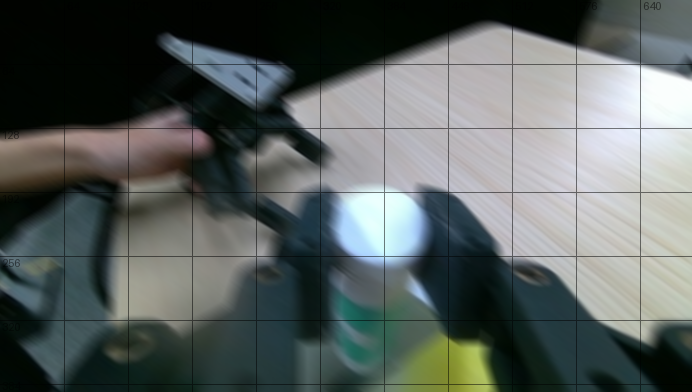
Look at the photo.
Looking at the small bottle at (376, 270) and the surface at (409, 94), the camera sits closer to the small bottle at (376, 270).
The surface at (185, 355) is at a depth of 5.8 cm.
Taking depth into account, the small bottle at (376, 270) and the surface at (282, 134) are 28.7 cm apart.
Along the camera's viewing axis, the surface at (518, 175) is 31.6 cm out.
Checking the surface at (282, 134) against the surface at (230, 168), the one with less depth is the surface at (230, 168).
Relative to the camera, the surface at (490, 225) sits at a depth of 28.1 cm.
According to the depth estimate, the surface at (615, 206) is 27.3 cm from the camera.
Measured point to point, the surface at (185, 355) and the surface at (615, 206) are 32.0 cm apart.
